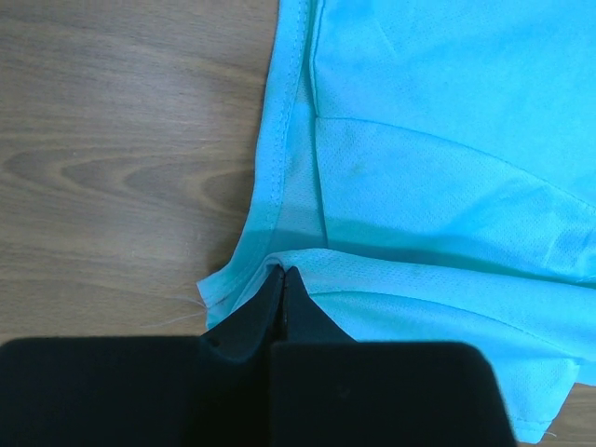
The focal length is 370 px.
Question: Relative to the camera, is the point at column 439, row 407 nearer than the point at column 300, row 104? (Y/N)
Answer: Y

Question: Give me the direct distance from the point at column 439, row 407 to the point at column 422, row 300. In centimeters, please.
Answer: 17.0 cm

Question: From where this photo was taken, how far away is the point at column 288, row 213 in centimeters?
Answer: 18.0 cm

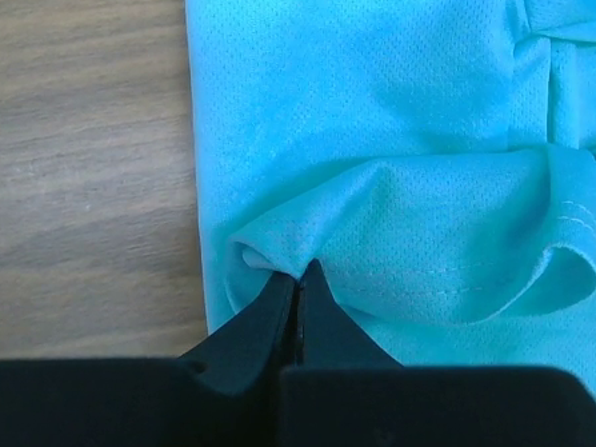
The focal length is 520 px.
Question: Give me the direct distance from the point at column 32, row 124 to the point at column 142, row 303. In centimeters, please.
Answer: 6.1 cm

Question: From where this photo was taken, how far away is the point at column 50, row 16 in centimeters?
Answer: 14.6 cm

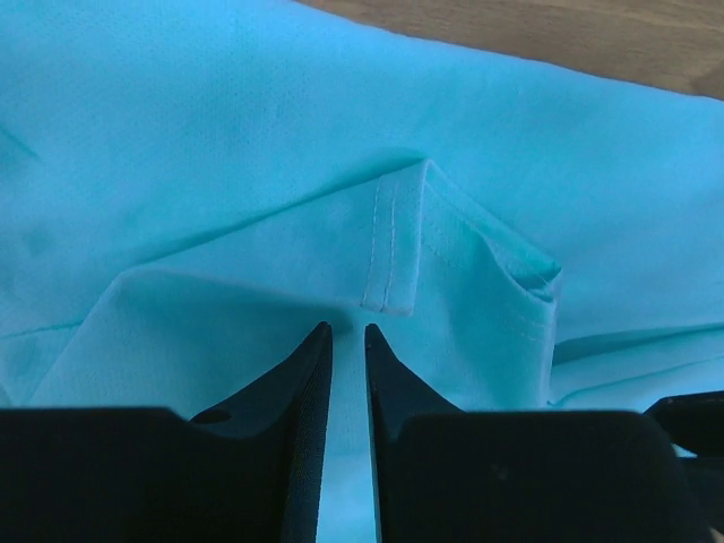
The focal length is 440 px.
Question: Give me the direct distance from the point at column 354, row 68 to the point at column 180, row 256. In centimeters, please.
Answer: 7.7 cm

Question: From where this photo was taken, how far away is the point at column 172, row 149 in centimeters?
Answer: 12.5 cm

